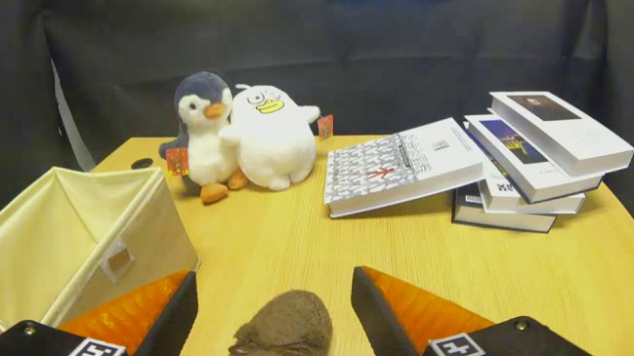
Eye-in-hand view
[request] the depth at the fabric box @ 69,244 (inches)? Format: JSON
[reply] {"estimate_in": 13.8}
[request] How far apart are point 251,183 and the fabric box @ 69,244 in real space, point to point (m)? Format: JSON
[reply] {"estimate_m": 0.332}
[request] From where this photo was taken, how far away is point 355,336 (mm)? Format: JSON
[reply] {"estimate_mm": 308}
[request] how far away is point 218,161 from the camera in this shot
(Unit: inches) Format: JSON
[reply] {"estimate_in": 20.7}
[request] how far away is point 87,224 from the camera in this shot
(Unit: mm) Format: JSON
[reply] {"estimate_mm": 370}
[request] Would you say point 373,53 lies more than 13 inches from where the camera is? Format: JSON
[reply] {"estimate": true}
